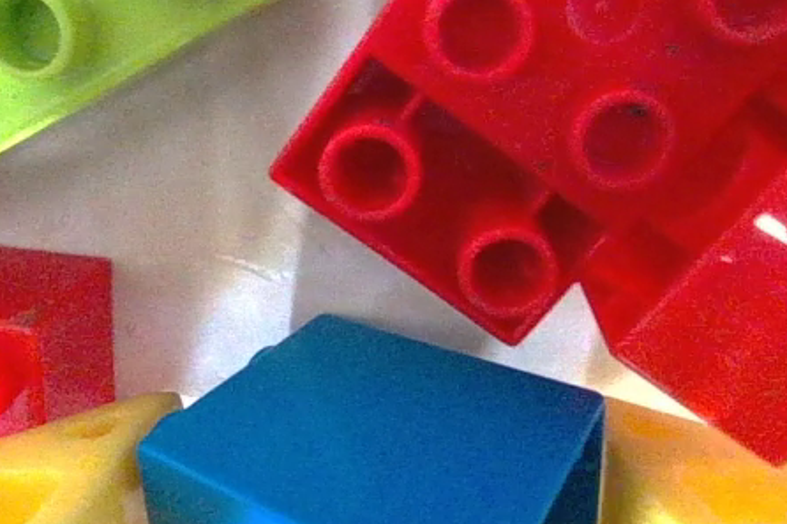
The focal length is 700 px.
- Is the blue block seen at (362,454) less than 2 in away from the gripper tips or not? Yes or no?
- Yes
